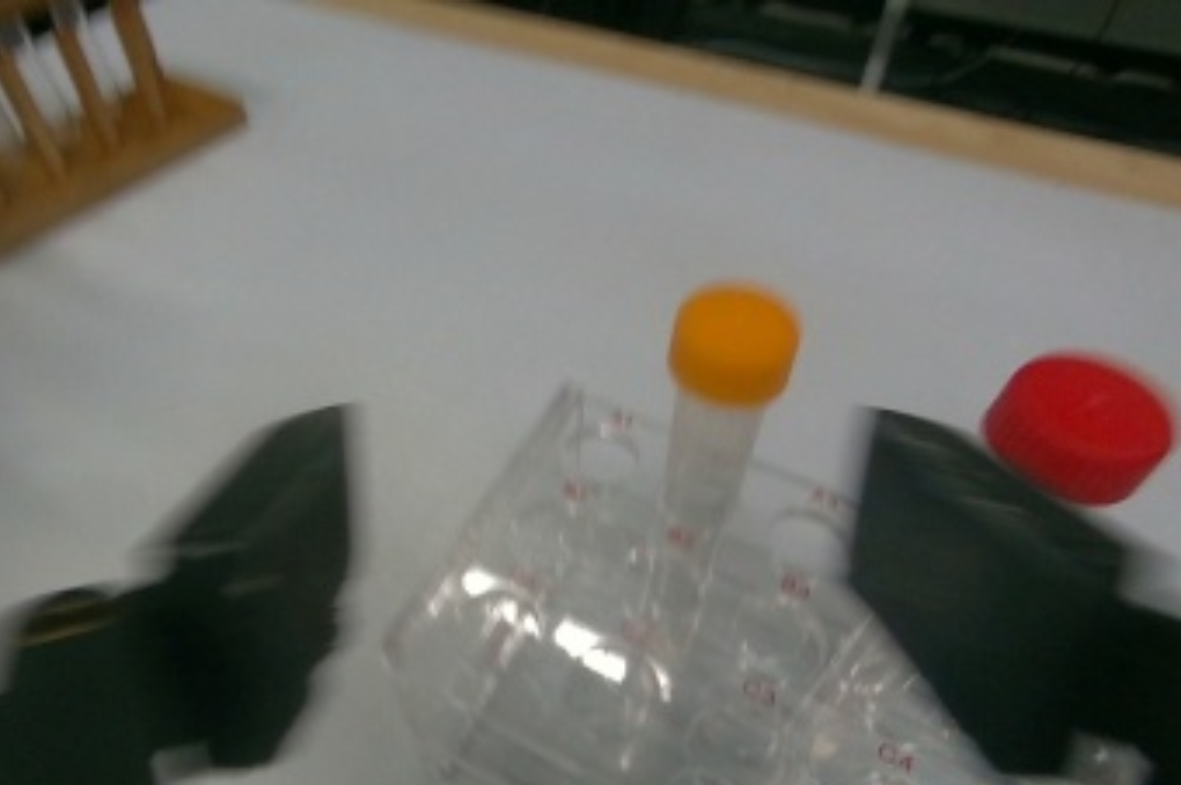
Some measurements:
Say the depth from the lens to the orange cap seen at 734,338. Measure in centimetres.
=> Roughly 12.2 centimetres.
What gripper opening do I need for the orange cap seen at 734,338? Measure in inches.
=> Roughly 0.8 inches.
